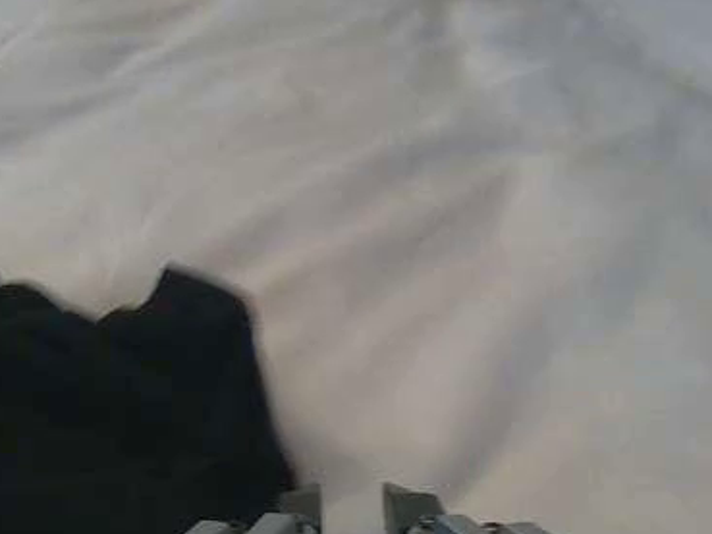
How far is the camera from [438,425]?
28.5cm

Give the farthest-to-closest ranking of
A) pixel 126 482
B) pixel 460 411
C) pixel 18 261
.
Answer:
pixel 18 261 → pixel 460 411 → pixel 126 482

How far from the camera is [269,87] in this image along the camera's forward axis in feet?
1.91

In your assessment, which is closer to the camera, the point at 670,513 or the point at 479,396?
the point at 670,513

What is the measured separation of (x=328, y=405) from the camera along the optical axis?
0.943ft

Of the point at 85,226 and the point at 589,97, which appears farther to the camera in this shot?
the point at 589,97

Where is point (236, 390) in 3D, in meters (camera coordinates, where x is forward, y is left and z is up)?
(0.249, 0.040, -0.041)

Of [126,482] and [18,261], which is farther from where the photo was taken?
[18,261]

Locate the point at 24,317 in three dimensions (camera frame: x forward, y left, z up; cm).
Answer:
(25.9, 11.7, -1.8)

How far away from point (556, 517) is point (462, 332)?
0.11 meters

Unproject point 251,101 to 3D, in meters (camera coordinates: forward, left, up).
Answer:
(0.549, 0.075, 0.117)

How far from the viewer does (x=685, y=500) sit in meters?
0.26

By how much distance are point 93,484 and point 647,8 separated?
3.139 feet

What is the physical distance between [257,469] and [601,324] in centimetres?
18.9

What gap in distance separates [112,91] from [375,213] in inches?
9.61

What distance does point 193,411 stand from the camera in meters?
0.24

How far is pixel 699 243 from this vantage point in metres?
0.43

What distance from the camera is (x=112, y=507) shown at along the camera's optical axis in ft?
0.67

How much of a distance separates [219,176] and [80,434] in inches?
8.47

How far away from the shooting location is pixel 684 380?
32.3cm

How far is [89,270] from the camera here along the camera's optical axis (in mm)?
327

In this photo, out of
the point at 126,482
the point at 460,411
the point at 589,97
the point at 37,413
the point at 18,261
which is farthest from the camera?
the point at 589,97
